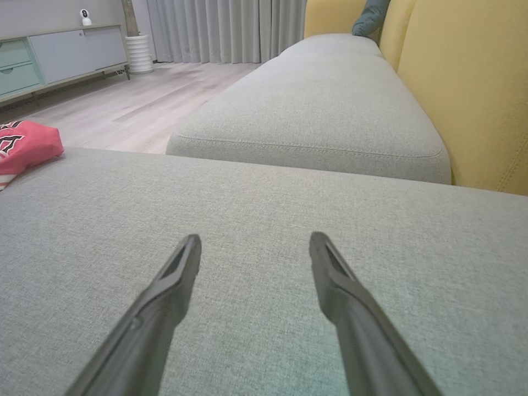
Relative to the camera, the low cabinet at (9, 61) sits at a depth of 174.6 cm.
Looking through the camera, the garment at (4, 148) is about 31.8 cm away.
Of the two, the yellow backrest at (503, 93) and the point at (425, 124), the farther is the point at (425, 124).
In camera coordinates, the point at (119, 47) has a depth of 268.7 cm.
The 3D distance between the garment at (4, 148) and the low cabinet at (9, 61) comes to 217.2 cm.
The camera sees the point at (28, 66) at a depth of 187.1 cm.
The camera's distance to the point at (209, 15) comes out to 341.0 cm.
